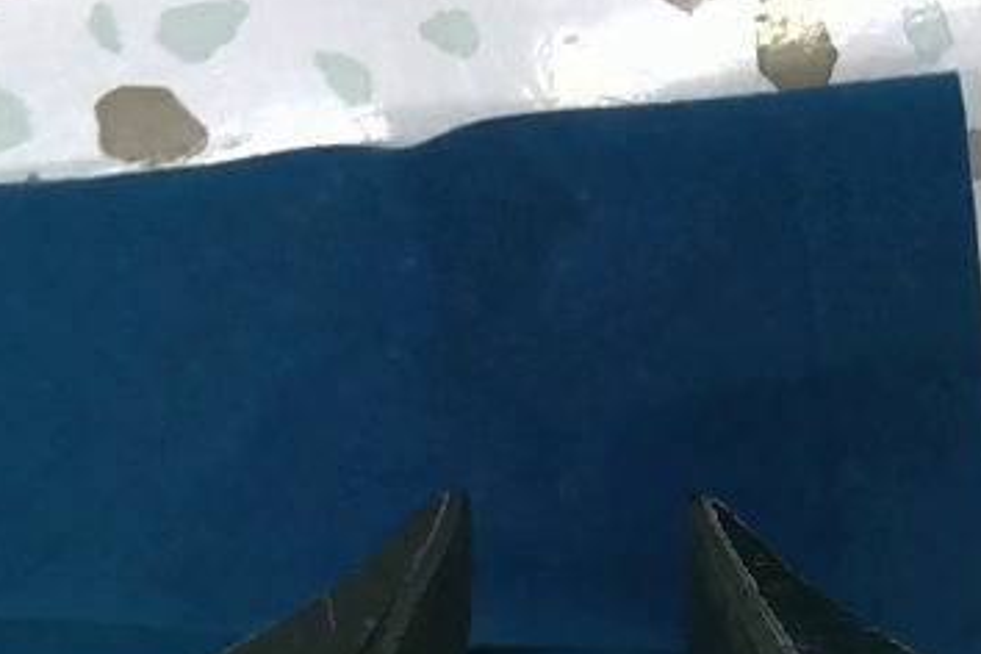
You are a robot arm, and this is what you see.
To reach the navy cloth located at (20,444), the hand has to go left.
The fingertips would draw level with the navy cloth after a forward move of 1.7 inches.
